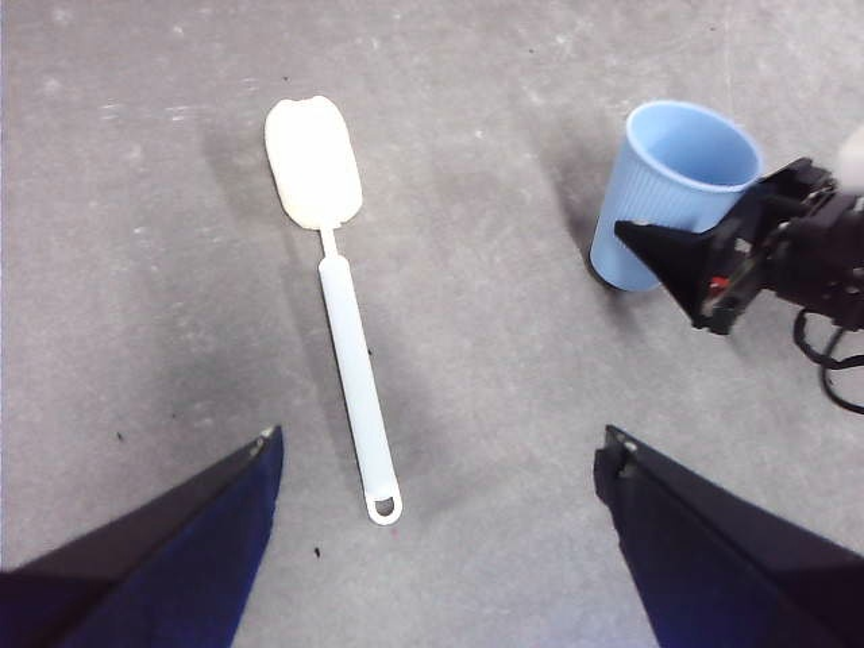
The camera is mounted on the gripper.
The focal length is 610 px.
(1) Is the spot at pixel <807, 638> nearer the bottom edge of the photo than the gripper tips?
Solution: yes
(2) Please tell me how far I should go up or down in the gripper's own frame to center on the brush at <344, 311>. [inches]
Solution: down 2.1
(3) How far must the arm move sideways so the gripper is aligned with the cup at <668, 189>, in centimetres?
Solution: right 13.2
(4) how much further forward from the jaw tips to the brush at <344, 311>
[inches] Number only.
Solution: 9.9
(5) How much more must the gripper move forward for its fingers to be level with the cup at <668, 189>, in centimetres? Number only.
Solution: 26.1
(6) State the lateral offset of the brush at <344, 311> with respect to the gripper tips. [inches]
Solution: left 2.4
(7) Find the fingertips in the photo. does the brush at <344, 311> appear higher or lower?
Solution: higher
